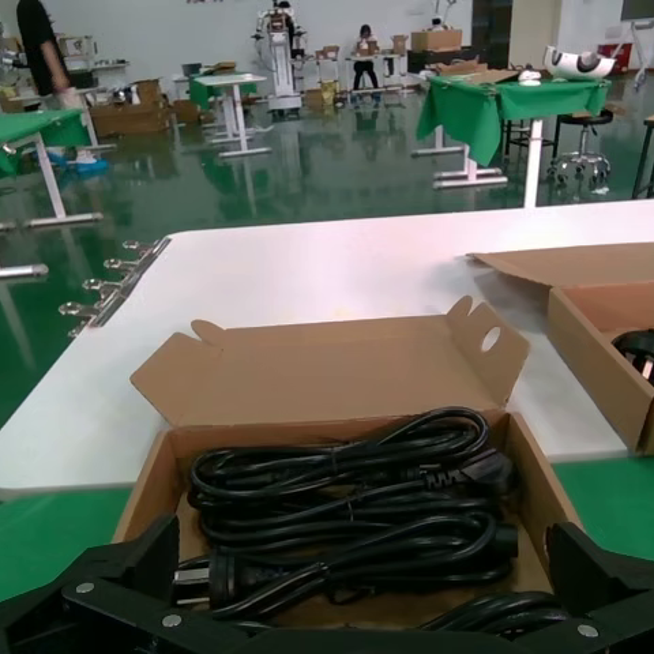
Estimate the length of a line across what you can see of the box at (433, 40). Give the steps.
Actual span ≈ 43.4 cm
Edges: (412, 40), (462, 40)
Span in the image = 462 - 412 = 50 px
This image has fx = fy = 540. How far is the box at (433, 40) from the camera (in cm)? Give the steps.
Depth = focal length × actual span / span in the image = 540 × 43.4 / 50 = 468.7 cm
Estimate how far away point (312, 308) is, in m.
0.597
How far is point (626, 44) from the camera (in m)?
6.064
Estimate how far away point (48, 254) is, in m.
3.166
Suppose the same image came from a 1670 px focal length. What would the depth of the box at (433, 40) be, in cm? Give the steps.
Depth = focal length × actual span / span in the image = 1670 × 43.4 / 50 = 1449.6 cm
